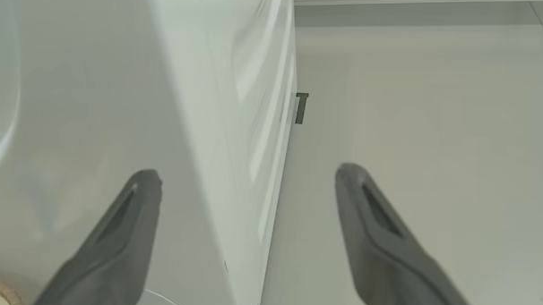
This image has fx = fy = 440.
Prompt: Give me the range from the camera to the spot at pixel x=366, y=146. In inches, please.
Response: 25.7 inches

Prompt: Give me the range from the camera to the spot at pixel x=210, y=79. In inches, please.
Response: 9.8 inches

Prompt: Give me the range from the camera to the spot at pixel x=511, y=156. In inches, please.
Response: 24.3 inches

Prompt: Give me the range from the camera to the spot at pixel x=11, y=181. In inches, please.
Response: 11.3 inches

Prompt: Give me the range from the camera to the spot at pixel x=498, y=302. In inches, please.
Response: 18.9 inches

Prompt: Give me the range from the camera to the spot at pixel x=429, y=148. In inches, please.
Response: 25.1 inches

